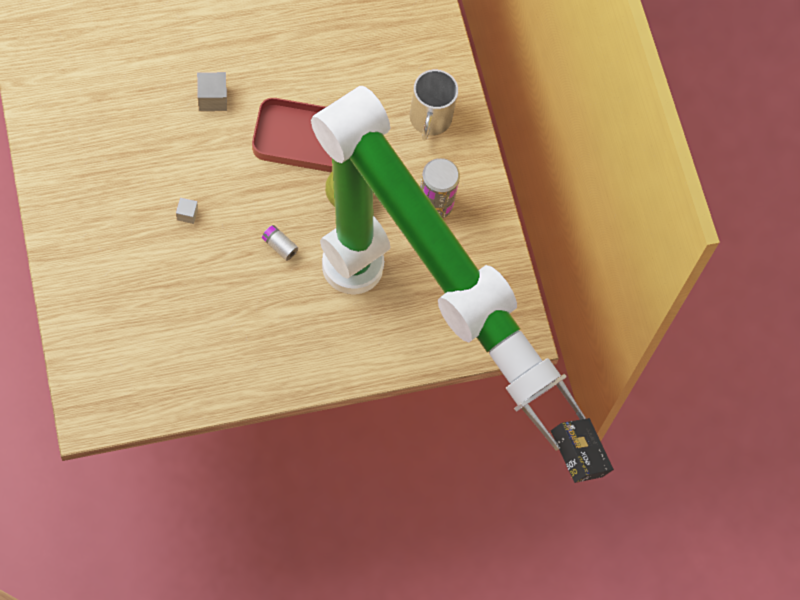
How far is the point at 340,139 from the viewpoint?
2564 millimetres

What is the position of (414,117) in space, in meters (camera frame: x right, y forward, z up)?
(0.027, 3.124, 0.334)

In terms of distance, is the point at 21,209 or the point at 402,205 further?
the point at 21,209

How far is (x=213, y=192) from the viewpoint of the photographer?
10.084 feet

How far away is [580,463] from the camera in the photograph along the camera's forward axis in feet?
8.383

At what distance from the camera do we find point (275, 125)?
3131 mm

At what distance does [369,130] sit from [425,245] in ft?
0.637

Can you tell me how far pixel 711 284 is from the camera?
12.268 feet

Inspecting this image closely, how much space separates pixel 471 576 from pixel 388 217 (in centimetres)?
81.8

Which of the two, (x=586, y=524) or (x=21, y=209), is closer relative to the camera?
(x=21, y=209)

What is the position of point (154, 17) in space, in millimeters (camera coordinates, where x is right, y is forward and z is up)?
(-461, 3203, 531)

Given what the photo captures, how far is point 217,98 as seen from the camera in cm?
309.3

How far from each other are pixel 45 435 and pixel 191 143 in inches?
30.29

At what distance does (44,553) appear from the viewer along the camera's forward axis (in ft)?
11.177

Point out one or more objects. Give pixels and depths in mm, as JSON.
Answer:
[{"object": "tray", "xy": [289, 135], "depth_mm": 3125}, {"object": "can", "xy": [441, 184], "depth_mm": 2977}]

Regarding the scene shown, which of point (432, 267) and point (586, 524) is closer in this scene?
point (432, 267)

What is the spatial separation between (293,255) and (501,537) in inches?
32.57

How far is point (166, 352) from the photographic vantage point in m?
2.951
